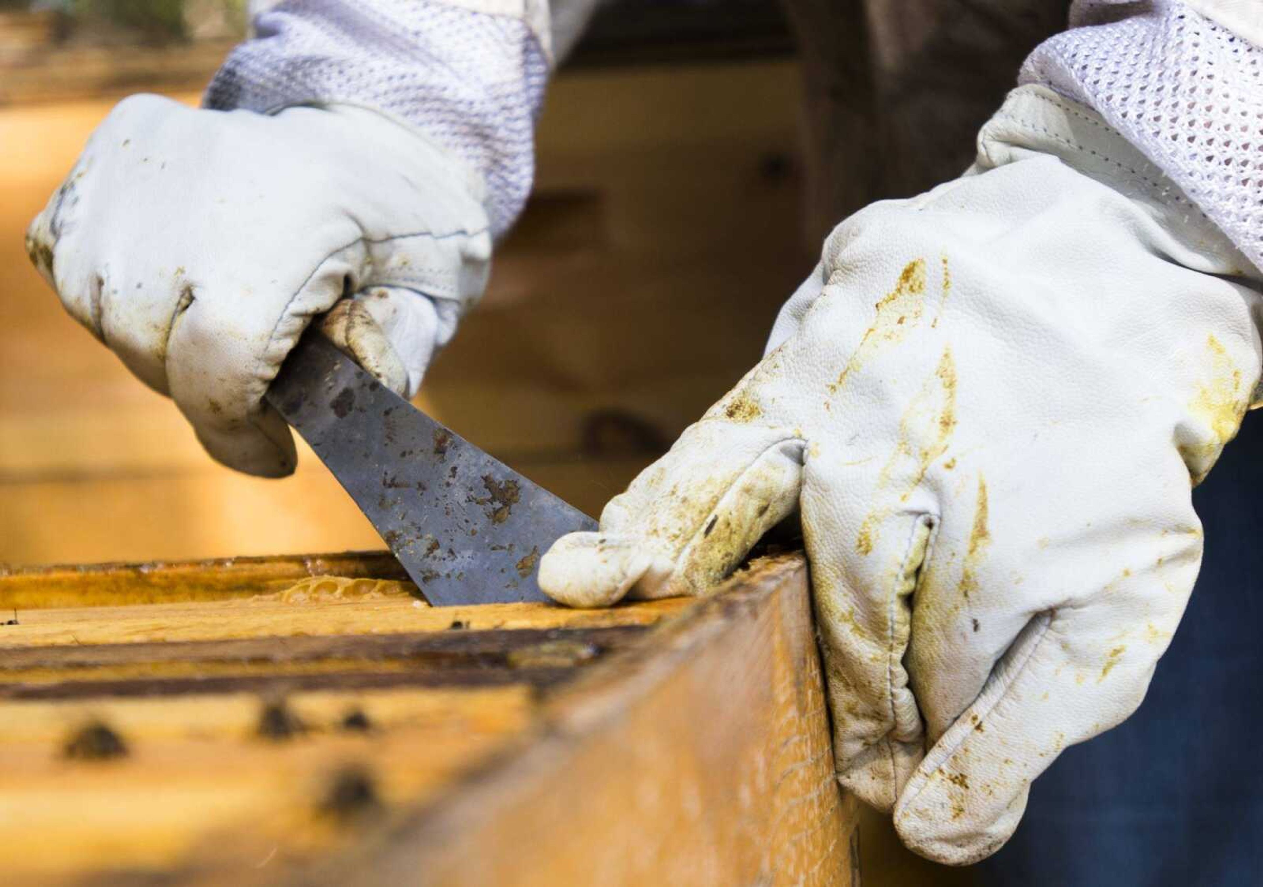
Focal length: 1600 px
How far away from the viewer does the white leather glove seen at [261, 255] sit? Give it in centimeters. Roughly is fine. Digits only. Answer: 41
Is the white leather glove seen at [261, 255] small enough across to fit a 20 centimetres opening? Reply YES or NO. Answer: YES.
